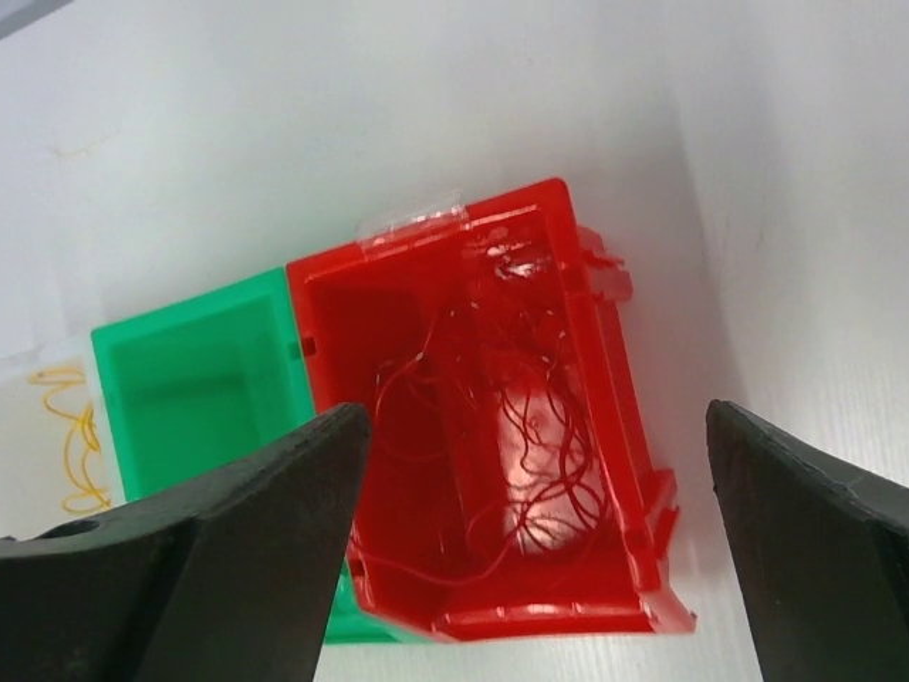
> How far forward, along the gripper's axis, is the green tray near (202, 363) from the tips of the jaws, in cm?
10.8
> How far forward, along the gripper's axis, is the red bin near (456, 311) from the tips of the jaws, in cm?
11.6
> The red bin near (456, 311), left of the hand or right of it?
left
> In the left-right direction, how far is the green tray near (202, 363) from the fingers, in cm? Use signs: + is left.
17.0
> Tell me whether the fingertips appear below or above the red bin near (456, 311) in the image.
below
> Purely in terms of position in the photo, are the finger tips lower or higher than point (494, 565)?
higher
